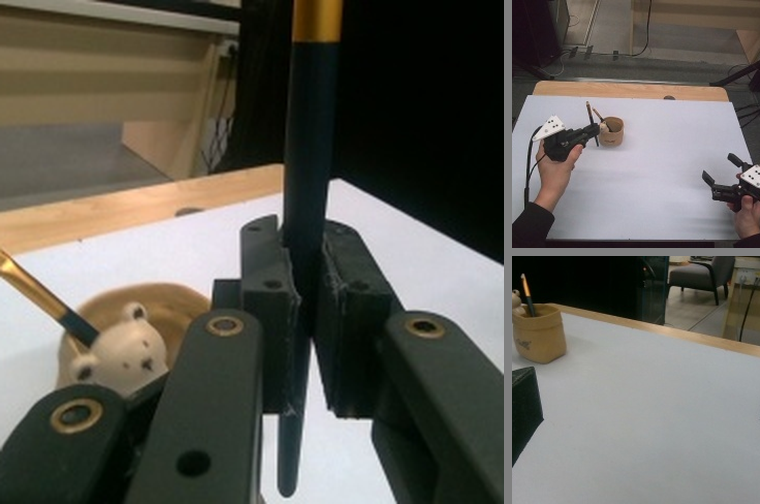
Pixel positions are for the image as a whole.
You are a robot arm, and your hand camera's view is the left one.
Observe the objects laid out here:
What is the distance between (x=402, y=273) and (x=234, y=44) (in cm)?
159.9

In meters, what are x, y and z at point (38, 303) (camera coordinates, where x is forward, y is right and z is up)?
(0.178, -0.084, -0.020)

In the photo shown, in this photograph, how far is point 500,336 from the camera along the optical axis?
406mm

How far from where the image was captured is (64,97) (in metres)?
1.518

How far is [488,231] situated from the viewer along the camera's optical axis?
44.52 inches

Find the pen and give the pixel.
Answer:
[307,210]

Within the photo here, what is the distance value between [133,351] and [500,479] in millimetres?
137

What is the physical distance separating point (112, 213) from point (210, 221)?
0.105 m

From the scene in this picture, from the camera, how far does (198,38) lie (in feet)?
5.702

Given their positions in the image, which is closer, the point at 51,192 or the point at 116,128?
the point at 51,192

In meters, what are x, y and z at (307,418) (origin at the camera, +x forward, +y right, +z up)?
(0.283, 0.035, -0.104)

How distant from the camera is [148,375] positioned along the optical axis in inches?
6.52

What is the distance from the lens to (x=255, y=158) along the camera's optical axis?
158.3 centimetres

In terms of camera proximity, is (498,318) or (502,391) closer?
(502,391)

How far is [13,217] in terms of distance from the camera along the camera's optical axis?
1.398 feet

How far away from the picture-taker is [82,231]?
0.434m

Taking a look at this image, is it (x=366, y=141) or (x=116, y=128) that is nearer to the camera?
(x=366, y=141)

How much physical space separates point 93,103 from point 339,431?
158.7cm
